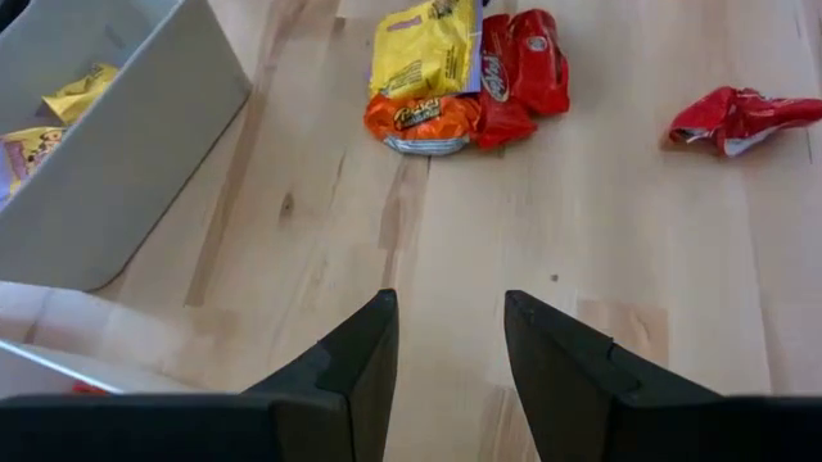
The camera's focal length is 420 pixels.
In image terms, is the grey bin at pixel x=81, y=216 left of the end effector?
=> yes
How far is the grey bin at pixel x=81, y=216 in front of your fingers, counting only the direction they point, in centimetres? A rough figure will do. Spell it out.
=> eleven centimetres
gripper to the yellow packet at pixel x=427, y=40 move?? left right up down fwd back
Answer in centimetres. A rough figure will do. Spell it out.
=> left: zero centimetres; up: eight centimetres; forward: nineteen centimetres
